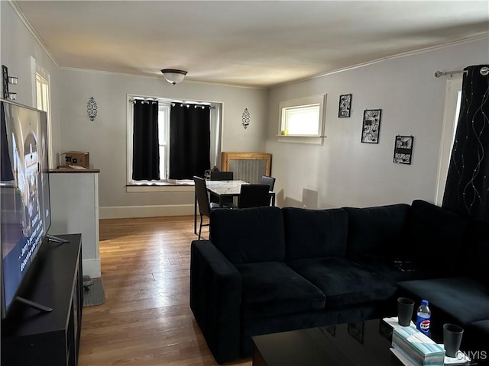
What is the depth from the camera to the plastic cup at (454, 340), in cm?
169.0
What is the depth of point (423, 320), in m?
1.865
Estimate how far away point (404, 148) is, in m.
3.735
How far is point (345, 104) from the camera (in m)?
4.619
